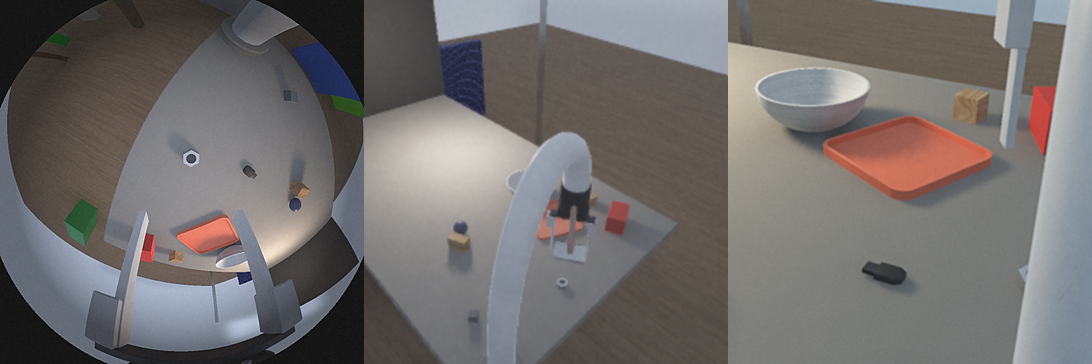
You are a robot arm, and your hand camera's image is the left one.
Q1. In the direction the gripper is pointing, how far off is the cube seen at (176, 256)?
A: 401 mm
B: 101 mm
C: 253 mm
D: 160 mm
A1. B

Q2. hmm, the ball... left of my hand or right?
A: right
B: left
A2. A

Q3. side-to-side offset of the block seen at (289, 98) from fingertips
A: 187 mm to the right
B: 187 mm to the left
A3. A

